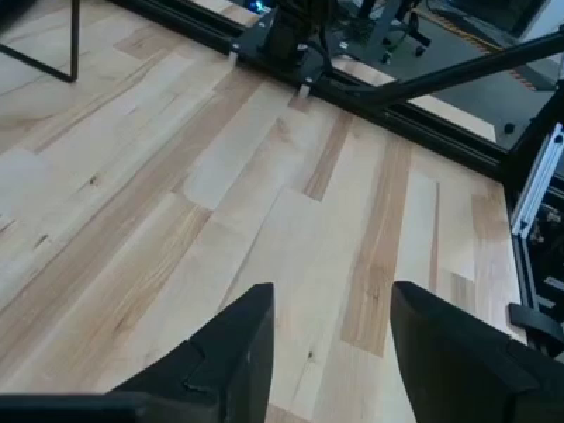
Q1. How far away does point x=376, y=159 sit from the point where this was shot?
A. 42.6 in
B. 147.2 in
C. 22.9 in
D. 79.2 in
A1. C

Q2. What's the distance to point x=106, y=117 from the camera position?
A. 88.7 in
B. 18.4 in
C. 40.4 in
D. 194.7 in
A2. B

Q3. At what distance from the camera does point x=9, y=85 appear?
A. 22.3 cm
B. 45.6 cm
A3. B

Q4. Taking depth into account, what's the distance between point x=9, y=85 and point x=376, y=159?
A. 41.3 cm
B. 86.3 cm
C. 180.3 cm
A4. A

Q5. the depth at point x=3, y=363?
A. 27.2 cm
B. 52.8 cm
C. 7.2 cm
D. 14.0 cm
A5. A

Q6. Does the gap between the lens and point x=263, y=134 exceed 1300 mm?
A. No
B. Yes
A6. A

